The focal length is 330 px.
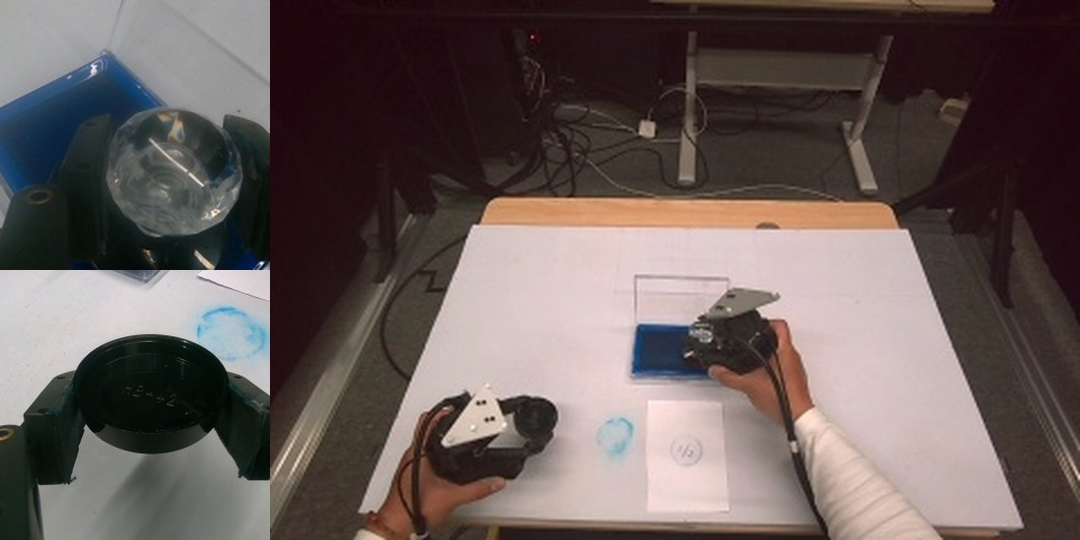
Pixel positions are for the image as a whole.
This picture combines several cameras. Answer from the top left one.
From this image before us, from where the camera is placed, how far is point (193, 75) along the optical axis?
206 mm

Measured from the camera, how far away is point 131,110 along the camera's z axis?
0.170 meters

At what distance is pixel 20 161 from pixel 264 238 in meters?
0.110

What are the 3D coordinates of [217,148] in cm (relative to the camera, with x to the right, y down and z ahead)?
(2.2, 0.3, 8.5)

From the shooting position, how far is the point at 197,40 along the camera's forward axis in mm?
225

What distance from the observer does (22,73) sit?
20.0 centimetres

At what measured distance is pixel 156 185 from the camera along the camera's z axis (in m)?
0.083

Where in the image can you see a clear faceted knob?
(172, 170)

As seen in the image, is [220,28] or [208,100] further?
[220,28]

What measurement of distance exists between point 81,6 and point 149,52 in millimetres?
66

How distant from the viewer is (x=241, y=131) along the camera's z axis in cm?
9.3

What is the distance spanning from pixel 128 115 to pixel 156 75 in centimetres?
4.9

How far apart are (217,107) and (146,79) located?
0.046 meters

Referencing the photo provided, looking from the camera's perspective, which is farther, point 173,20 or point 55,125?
point 173,20

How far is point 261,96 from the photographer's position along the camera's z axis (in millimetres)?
199

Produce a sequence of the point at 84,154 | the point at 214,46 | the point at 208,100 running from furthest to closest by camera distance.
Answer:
the point at 214,46 → the point at 208,100 → the point at 84,154

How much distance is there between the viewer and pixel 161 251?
97 mm

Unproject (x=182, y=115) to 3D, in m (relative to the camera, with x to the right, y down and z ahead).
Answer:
(0.013, -0.005, 0.088)
